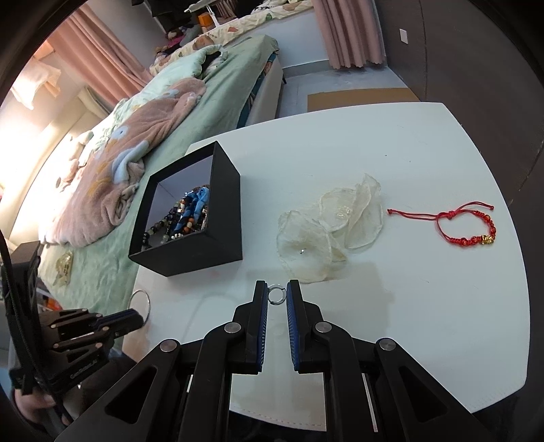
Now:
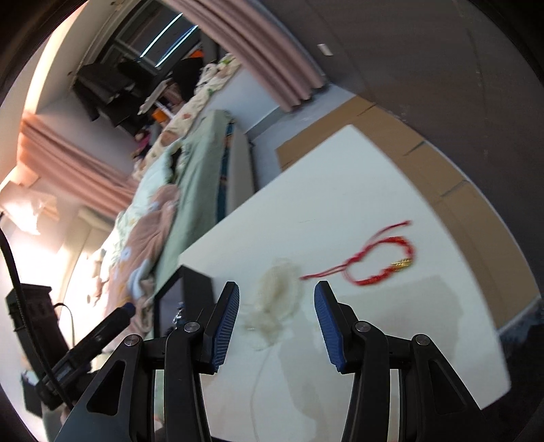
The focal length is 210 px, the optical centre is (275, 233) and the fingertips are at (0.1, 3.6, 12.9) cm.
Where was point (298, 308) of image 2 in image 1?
[374, 242]
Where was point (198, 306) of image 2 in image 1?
[222, 199]
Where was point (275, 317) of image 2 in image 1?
[348, 245]
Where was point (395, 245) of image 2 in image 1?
[481, 220]
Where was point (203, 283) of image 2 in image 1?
[231, 177]
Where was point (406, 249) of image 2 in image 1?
[489, 228]
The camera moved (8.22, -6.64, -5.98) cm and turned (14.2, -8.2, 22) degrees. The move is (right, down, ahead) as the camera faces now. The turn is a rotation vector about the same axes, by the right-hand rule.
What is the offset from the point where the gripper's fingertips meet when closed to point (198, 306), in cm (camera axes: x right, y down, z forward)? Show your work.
Match in image 1: (222, 199)
Lens distortion: too large to triangulate
Estimated depth ≈ 25.5 cm
Right of the camera ≈ -10.3 cm
Down from the camera ≈ 9.7 cm
From the fingertips = (right, down, depth) − fingertips = (-10.3, 9.7, 25.5) − (0.1, 3.6, 12.9) = (-10.4, 6.1, 12.6) cm
Is that point where the fingertips would close? no
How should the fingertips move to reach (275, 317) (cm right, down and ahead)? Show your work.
Match in image 1: (348, 245)
Lens distortion: small
Without the rotation = (348, 245) rotated by (-14.2, 8.2, -22) degrees = (395, 263)
Disparity in x = 395 − 275 = 120 px
Pixels from centre = 395 − 275 = 120 px
Depth = (focal length × move right − pixels from centre × move ahead) ÷ disparity = (210 × 8.22 − 120 × (-5.98)) ÷ 120 = (1726.2 − (-717.6)) ÷ 120 = 2443.8 ÷ 120 = 20.4 cm
Right of the camera ≈ 0.1 cm
Down from the camera ≈ 8.6 cm
From the fingertips = (right, down, depth) − fingertips = (0.1, 8.6, 20.4) − (0.1, 3.6, 12.9) = (0.0, 5.0, 7.5) cm
Is that point where the fingertips would close? no
